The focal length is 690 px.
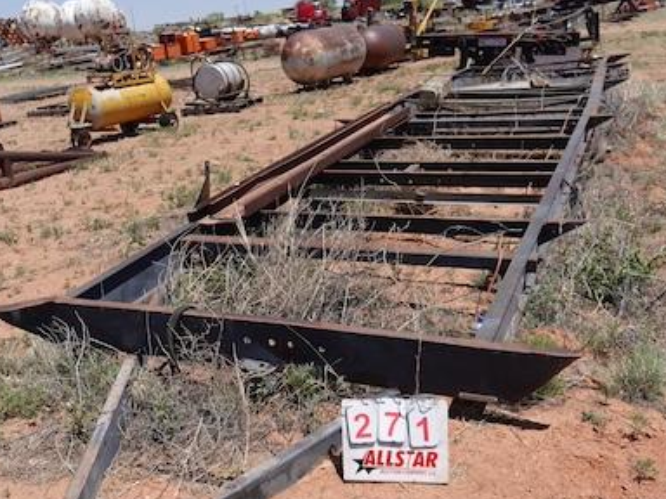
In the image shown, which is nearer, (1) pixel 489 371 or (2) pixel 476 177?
(1) pixel 489 371

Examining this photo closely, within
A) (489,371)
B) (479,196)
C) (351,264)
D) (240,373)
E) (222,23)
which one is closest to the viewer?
(489,371)

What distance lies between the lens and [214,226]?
13.3ft

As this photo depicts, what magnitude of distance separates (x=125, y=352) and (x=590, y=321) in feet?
7.69

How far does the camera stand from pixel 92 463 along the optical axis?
236 centimetres

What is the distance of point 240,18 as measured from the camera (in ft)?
147

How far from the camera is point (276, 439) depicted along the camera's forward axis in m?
2.81

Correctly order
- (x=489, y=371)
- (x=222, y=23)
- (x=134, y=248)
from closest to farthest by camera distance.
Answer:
(x=489, y=371) < (x=134, y=248) < (x=222, y=23)

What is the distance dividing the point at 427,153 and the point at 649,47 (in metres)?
13.7

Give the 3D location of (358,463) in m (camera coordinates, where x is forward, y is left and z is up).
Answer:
(2.53, -0.09, -0.80)

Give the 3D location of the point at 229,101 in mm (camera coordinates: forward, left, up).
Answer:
(15094, 2207, 3104)

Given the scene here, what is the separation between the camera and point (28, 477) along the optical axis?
272 centimetres

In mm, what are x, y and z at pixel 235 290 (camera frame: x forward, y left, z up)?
(3317, 472, -202)

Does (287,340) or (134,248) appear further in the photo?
(134,248)

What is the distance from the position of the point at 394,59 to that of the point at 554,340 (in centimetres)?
1559

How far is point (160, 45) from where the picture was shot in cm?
2503

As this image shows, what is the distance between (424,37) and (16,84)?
60.1 feet

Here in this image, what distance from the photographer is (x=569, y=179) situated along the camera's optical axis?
4.85m

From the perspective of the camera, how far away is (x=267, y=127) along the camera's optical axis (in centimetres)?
1210

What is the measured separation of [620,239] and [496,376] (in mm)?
2270

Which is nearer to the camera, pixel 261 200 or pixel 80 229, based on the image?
pixel 261 200

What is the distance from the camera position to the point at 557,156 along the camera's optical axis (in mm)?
5748

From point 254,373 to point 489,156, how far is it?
417 cm
